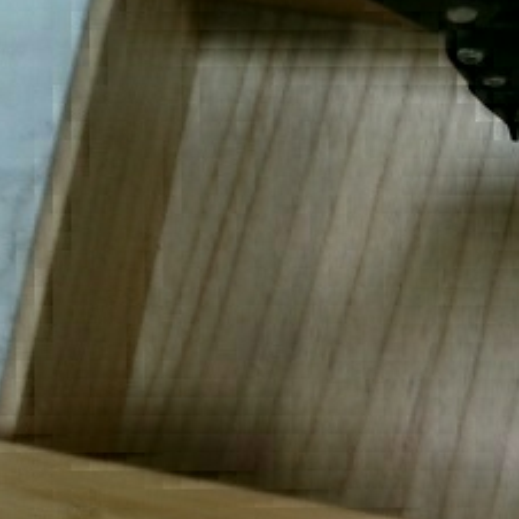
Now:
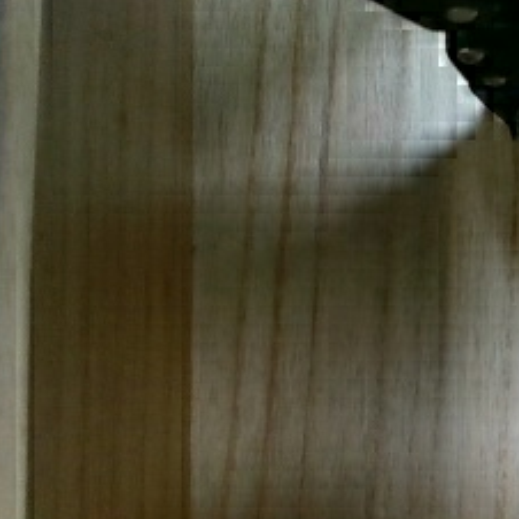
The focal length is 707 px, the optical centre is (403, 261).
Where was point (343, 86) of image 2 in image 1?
[270, 163]
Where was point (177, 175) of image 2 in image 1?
[155, 203]
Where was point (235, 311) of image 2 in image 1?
[176, 289]
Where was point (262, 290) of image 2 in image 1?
[195, 280]
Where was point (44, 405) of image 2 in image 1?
[47, 326]
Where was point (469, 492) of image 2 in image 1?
[292, 426]
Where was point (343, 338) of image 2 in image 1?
[237, 319]
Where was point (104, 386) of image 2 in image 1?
[82, 322]
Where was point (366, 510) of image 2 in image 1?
[228, 423]
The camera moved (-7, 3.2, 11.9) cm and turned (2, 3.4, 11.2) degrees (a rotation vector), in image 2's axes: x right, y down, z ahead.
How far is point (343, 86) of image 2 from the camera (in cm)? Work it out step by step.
In image 1: (270, 163)
Lens distortion: small
Corrected for the turn = (270, 163) rotated by (-2, -3.4, -11.2) degrees = (212, 219)
Shift in y = 219 - 86 = 133 px
Pixels from centre = 219 - 261 = -42 px
Depth = (focal length * move down - pixels from centre * move ahead) / shift = (707 * 3.2 - (-42) * 11.9) / 133 = (2262.4 - (-499.8)) / 133 = 2762.2 / 133 = 20.8 cm
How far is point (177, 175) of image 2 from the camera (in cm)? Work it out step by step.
In image 1: (155, 203)
Lens distortion: small
Corrected for the turn = (155, 203) rotated by (-2, -3.4, -11.2) degrees = (103, 281)
Shift in y = 281 - 175 = 106 px
Pixels from centre = 281 - 261 = 20 px
Depth = (focal length * move down - pixels from centre * move ahead) / shift = (707 * 3.2 - 20 * 11.9) / 106 = (2262.4 - 238) / 106 = 2024.4 / 106 = 19.1 cm
